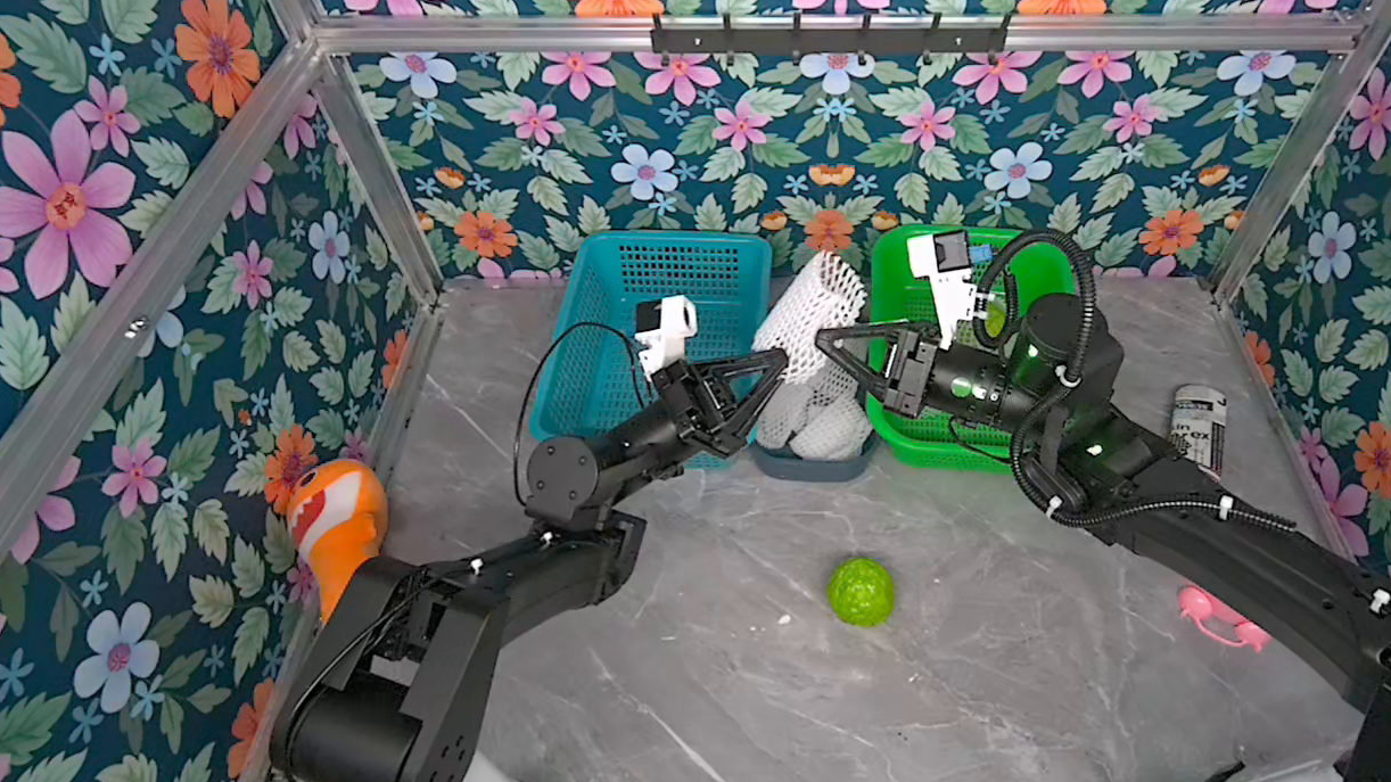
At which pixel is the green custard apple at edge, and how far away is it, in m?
(863, 592), 0.870 m
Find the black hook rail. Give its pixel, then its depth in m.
(986, 38), 0.936 m
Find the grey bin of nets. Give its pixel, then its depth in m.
(781, 466), 1.023 m
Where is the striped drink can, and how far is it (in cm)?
(1201, 410), 104.1 cm
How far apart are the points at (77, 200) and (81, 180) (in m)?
0.018
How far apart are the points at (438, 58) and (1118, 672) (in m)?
1.025
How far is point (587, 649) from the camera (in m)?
0.893
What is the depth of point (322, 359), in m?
1.013
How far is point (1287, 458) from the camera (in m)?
1.093
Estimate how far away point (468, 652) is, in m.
0.464
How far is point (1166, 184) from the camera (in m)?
1.135
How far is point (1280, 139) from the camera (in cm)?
107.6
